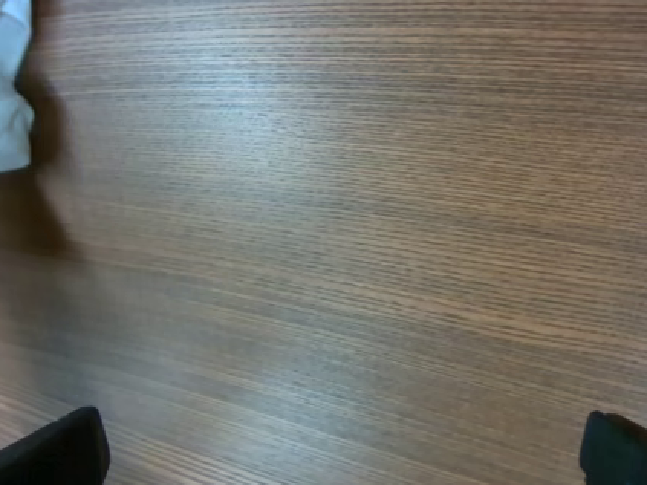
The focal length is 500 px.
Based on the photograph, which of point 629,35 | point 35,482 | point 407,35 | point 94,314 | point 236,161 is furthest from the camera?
point 94,314

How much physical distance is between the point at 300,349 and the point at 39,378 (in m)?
0.23

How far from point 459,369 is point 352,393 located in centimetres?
6.4

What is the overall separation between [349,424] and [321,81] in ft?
0.61

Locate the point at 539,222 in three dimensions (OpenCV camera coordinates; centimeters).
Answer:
(9.8, -0.9, 21.8)

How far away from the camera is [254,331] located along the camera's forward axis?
0.968ft

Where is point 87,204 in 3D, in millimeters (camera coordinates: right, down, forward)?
(-151, -25, 330)

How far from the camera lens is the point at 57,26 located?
31.0cm

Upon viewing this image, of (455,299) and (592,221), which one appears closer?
(592,221)

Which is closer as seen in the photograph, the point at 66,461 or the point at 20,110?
the point at 66,461

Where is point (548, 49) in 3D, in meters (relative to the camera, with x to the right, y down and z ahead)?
(0.095, -0.081, 0.203)

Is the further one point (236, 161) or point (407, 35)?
point (236, 161)

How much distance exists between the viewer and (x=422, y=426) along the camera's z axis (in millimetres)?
262

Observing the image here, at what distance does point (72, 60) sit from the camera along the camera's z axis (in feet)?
1.02

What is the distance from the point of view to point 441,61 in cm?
22.2

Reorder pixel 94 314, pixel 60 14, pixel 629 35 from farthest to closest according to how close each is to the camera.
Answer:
pixel 94 314 > pixel 60 14 > pixel 629 35

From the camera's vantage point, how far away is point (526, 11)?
20.4cm

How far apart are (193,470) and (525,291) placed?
0.830 feet

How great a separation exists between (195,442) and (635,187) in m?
0.30

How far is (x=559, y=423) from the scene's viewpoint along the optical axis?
0.23 m

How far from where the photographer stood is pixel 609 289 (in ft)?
0.69

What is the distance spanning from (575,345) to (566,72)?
0.12m

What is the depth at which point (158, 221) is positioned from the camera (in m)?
0.31
